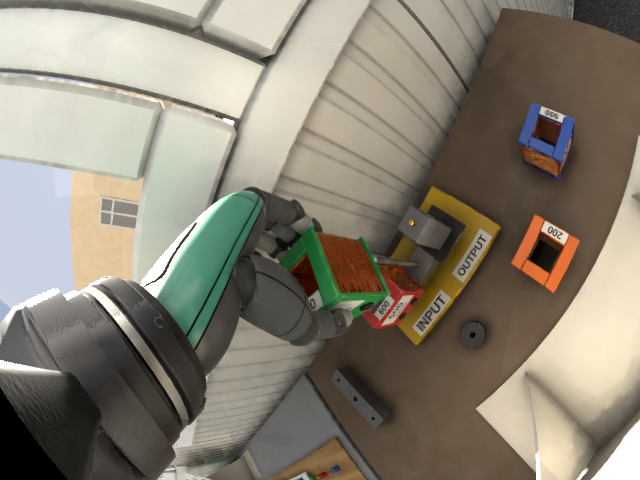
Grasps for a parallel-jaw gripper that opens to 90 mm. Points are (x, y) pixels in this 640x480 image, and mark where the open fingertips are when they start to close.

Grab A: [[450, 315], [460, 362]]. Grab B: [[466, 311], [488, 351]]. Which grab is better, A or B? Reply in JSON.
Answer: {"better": "B", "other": "misses"}

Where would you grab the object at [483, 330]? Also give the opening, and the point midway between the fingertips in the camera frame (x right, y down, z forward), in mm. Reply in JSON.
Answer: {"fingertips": [[463, 316], [485, 349]], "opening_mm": 55, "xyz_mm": [200, 121, 265]}

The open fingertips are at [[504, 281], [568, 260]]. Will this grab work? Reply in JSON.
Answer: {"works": false, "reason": "finger_hits_object"}

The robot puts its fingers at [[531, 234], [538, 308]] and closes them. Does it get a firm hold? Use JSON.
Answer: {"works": false, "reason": "finger_hits_object"}

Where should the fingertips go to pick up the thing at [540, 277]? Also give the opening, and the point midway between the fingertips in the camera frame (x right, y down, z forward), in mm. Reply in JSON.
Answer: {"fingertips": [[516, 238], [572, 272]], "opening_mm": 80, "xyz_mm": [244, 16, 195]}

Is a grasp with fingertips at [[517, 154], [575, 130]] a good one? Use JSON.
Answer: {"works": true}

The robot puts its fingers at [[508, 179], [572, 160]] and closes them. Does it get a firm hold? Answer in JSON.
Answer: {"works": false, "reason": "slips"}

